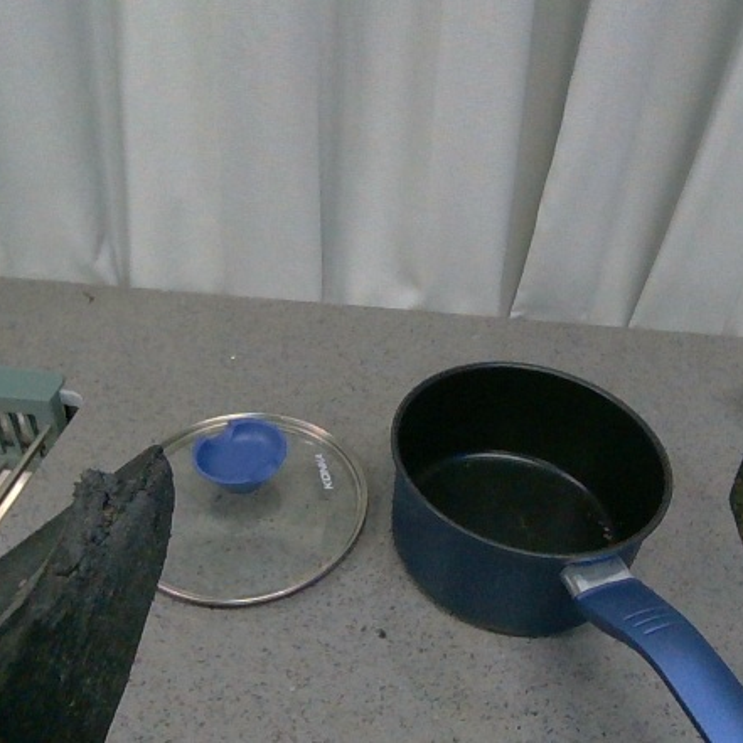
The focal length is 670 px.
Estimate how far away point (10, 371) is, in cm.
58.7
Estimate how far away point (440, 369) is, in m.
0.632
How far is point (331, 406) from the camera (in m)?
0.575
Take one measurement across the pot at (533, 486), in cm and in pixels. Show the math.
Actual size ≈ 13.7 cm
Edge pixels: (562, 631), (657, 437)
Size in pixels = √((657 - 562)² + (631 - 437)²) = 216 px
